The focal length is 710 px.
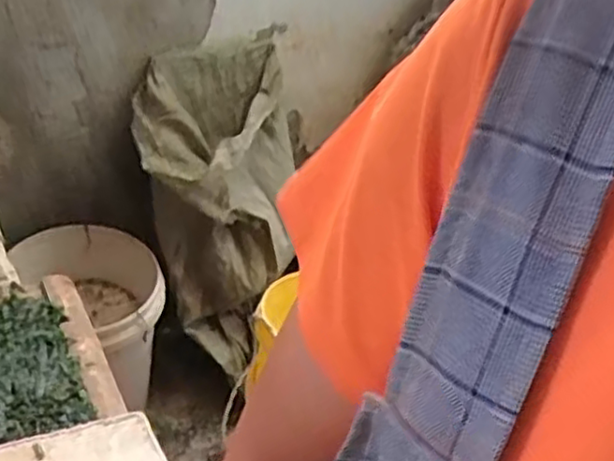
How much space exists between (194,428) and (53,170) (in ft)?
2.04

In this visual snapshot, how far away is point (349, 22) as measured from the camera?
1.60 m

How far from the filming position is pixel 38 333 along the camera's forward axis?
28.37 inches

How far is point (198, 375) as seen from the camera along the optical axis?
156.0 centimetres

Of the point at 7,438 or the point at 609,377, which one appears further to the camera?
the point at 7,438

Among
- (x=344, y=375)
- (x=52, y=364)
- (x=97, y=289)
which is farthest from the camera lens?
(x=97, y=289)

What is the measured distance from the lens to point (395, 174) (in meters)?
0.26

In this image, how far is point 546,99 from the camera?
0.20 m

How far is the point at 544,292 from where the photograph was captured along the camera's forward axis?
202mm

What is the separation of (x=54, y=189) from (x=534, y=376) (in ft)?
4.34

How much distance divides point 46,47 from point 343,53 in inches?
26.19

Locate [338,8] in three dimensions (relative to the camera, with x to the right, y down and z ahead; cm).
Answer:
(6.9, -49.1, 157.3)

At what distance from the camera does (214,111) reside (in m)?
1.52

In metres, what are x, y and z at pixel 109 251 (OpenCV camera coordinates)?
(-0.415, 0.044, 1.488)

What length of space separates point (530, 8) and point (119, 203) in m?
1.38

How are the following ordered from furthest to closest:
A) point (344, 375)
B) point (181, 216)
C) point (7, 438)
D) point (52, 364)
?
1. point (181, 216)
2. point (52, 364)
3. point (7, 438)
4. point (344, 375)

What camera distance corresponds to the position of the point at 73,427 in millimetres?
611

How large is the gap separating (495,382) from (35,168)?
4.233 feet

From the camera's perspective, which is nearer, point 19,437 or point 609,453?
point 609,453

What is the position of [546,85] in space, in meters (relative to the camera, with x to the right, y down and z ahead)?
(0.069, -0.042, 0.205)

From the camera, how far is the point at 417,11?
164.1 cm

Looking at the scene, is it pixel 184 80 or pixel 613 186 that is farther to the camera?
pixel 184 80

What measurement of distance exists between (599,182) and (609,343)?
4.4 centimetres
